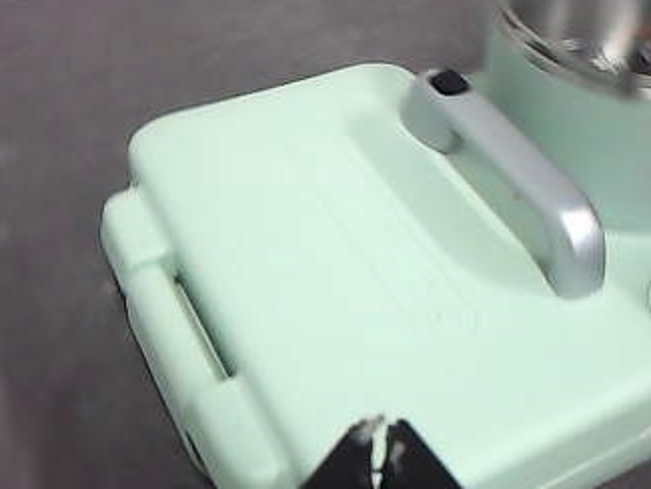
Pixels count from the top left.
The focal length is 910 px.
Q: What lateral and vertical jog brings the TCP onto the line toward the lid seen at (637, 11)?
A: 4.9 in right; 0.7 in up
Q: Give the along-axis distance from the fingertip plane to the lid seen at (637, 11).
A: 13.9 in
